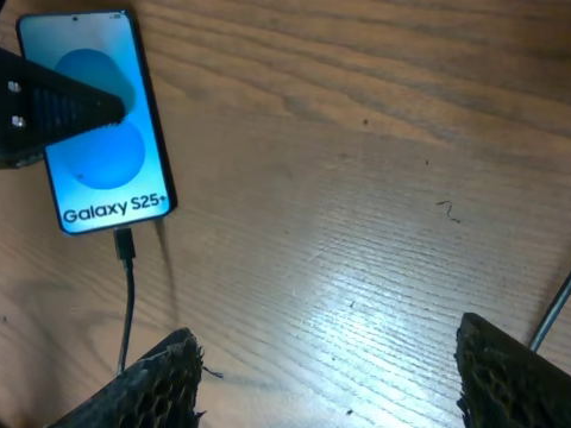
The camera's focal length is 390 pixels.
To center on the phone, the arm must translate left.
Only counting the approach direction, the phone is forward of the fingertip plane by 19 centimetres.
